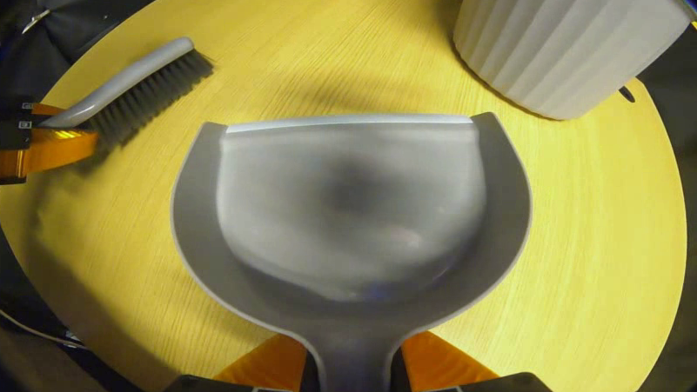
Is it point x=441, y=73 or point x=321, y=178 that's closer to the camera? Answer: Should be point x=321, y=178.
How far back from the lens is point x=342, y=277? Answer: Looks like 15.8 cm.
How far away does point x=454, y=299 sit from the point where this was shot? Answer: 12.2 cm.
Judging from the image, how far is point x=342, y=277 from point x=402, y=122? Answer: They're about 11.8 cm apart.
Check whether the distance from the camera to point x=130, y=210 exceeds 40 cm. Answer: no
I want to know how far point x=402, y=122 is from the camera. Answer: That's 17.4 cm.
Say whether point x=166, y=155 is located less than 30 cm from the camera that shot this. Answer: yes
